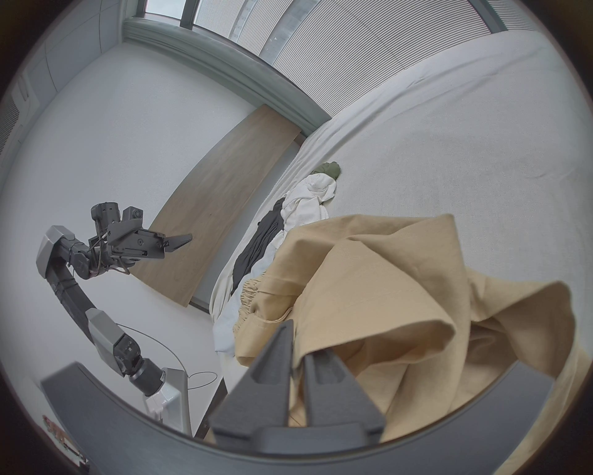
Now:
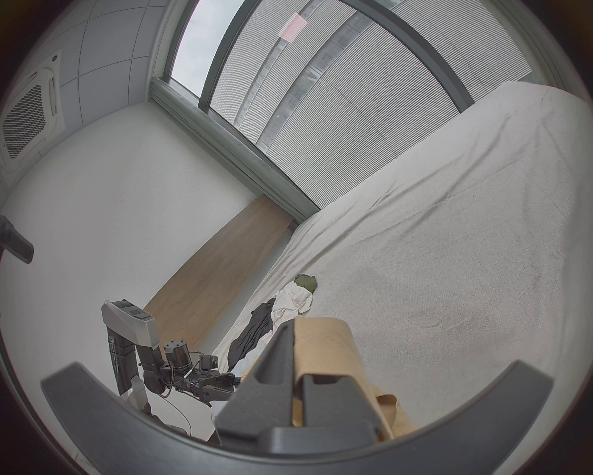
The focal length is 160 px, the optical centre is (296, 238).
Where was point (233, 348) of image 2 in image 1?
[237, 265]
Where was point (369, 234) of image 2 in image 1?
[407, 108]
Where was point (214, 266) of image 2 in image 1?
[214, 183]
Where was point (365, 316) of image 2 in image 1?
[430, 178]
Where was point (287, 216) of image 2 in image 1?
[293, 128]
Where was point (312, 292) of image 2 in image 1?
[335, 179]
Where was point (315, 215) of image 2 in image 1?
[327, 122]
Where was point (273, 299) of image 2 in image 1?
[283, 198]
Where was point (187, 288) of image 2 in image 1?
[185, 210]
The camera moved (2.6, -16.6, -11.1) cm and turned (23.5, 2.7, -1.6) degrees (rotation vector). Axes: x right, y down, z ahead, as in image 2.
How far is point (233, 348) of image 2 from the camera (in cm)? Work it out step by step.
In image 1: (237, 265)
Lens distortion: too large to triangulate
Depth: about 56.8 cm
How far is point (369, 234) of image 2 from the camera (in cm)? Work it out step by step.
In image 1: (407, 108)
Lens distortion: too large to triangulate
Depth: about 50.8 cm
